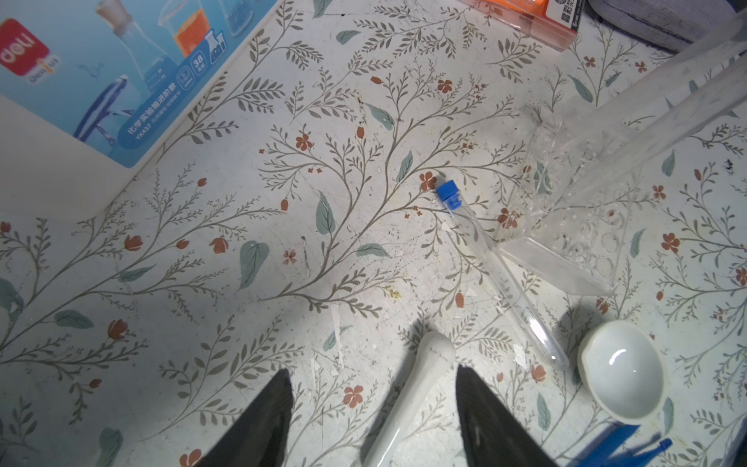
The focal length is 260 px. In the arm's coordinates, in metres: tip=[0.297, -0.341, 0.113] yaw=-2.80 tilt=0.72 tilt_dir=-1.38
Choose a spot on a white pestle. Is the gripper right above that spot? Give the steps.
White pestle: pixel (437, 354)
Where the gripper would land: (352, 344)
Offset right in the image ≈ 0.054 m
Offset up in the image ≈ -0.004 m
Image right, in the arm's axes = (cos(yaw), sin(yaw)) = (cos(-2.80), sin(-2.80)) = (-0.942, -0.335)
Image up, in the arm's axes = (-sin(yaw), cos(yaw)) = (0.335, -0.942)
Move = offset right × image right + offset up × image up = 0.054 × (-0.942, -0.335) + (-0.004) × (0.335, -0.942) = (-0.052, -0.014) m
Goal = tip + move = (0.297, -0.341) + (-0.052, -0.014) = (0.245, -0.355) m
Length of the move = √((-0.052)² + (-0.014)²) = 0.054 m
Lined up (within 0.02 m)? 0.054 ≥ 0.02, so no
